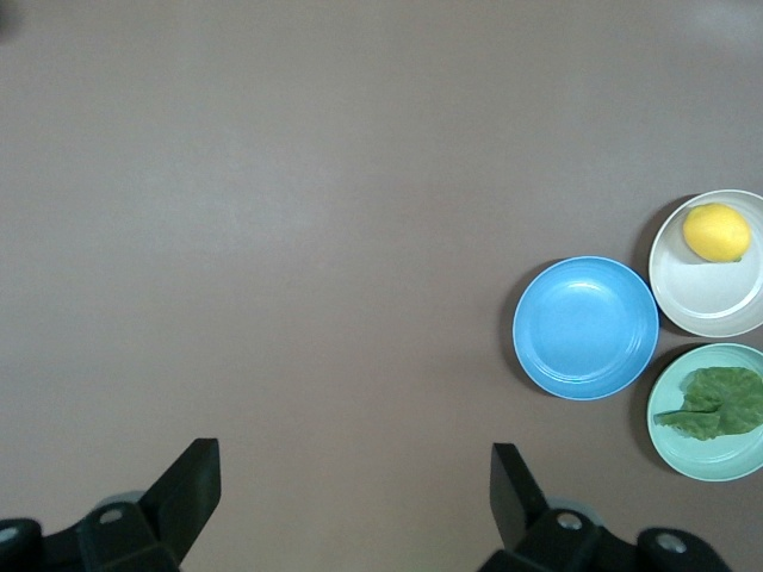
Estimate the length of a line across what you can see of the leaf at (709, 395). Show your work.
Actual size ≈ 9.9 cm
Edges: (709, 368), (709, 439)
Size in pixels = 439 − 368 = 71 px
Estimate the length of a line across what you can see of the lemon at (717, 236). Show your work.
Actual size ≈ 7.3 cm
Edges: (717, 203), (717, 261)
Size in pixels = 261 − 203 = 58 px
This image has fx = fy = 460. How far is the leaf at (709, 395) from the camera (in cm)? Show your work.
Distance = focal length × actual size ÷ size in pixels = 460 × 9.9 ÷ 71 = 64.1 cm
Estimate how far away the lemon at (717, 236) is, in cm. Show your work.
Distance = focal length × actual size ÷ size in pixels = 460 × 7.3 ÷ 58 = 57.9 cm
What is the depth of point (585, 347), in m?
0.64
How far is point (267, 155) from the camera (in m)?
0.63
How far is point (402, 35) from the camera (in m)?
0.61
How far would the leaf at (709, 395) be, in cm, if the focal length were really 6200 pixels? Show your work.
Distance = focal length × actual size ÷ size in pixels = 6200 × 9.9 ÷ 71 = 864.5 cm
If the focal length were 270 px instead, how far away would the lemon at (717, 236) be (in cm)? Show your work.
Distance = focal length × actual size ÷ size in pixels = 270 × 7.3 ÷ 58 = 34.0 cm
